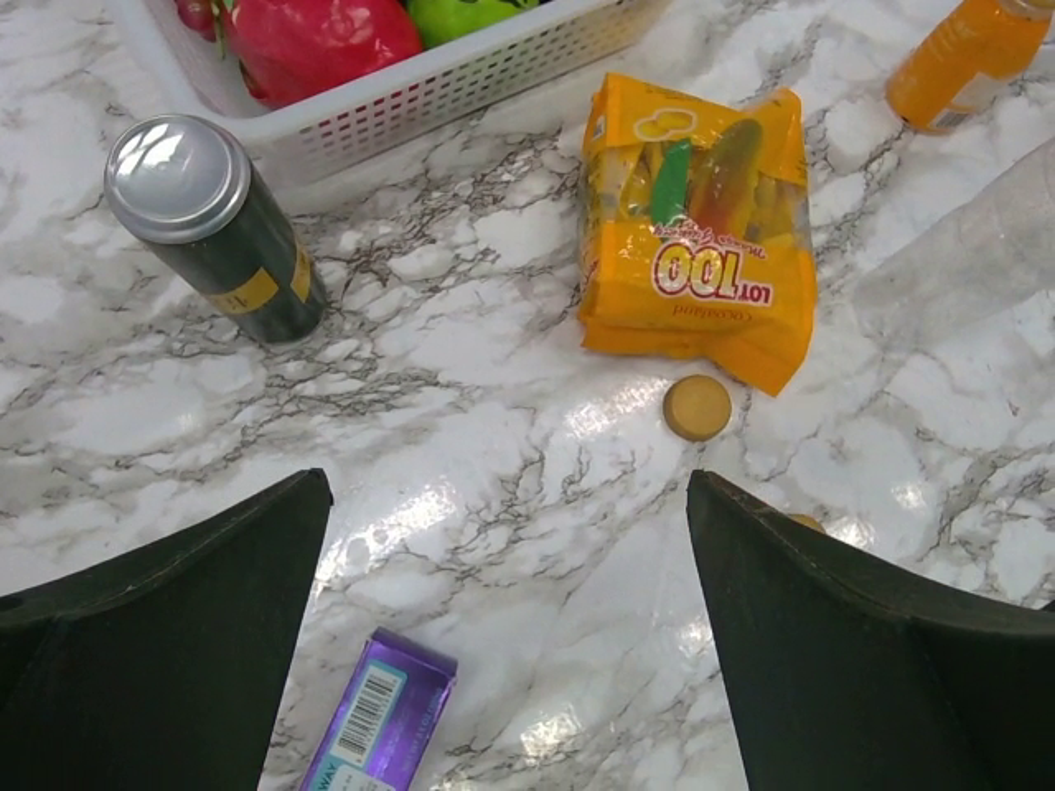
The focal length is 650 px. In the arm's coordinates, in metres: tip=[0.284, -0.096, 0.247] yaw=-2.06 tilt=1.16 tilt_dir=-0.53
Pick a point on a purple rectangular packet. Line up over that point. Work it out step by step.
Purple rectangular packet: pixel (371, 725)
Spot straight below the gripper: (484, 549)
Error right in the picture ~ -0.054 m
Error up in the picture ~ -0.085 m
Picture right, in the arm's axes = (cos(yaw), sin(yaw)) = (cos(-2.06), sin(-2.06)) = (-0.470, -0.883)
Picture up, in the arm's axes = (-sin(yaw), cos(yaw)) = (0.883, -0.470)
Move = error right * picture right + error up * picture up = -0.054 * (-0.470, -0.883) + (-0.085) * (0.883, -0.470) = (-0.050, 0.088) m
New position = tip + move = (0.284, -0.096) + (-0.050, 0.088) = (0.234, -0.008) m
Distance to move = sqrt((-0.050)**2 + 0.088**2) = 0.101 m
Lined up to begin with (within 0.02 m)? 0.101 >= 0.02, so no
